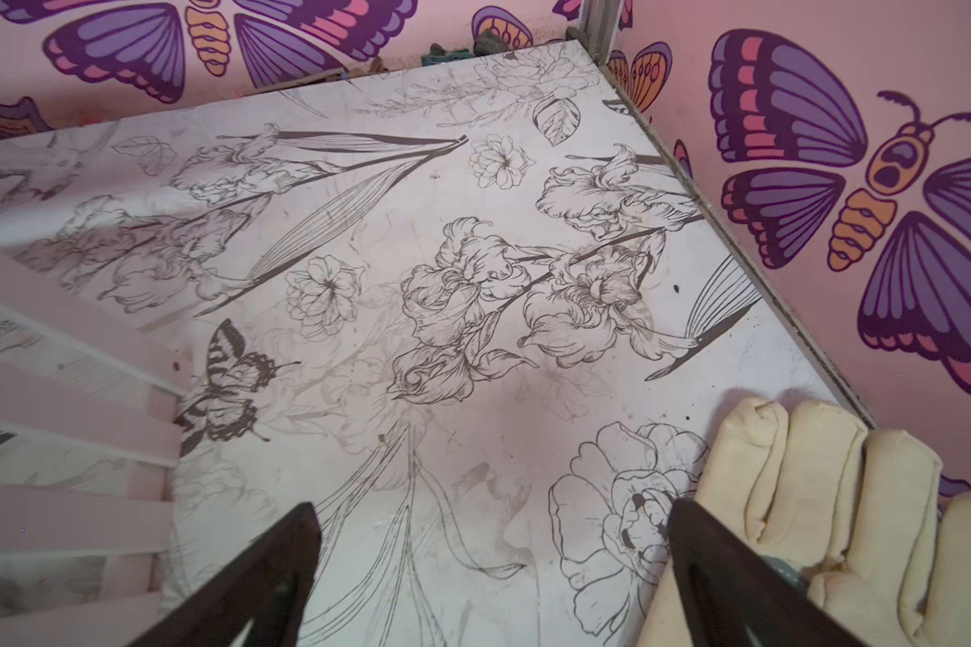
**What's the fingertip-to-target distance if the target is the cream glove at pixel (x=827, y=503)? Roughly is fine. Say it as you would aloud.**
seven inches

